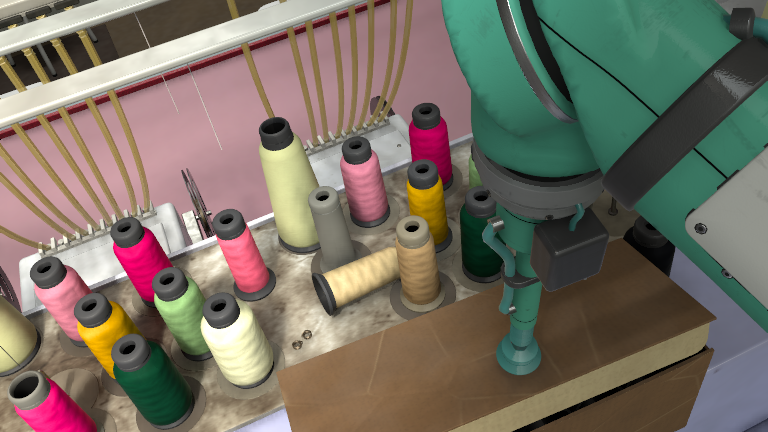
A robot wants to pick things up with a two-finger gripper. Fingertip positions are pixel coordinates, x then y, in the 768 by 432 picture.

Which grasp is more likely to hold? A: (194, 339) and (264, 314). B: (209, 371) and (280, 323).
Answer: A

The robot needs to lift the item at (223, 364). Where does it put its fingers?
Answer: [[195, 347], [265, 310]]

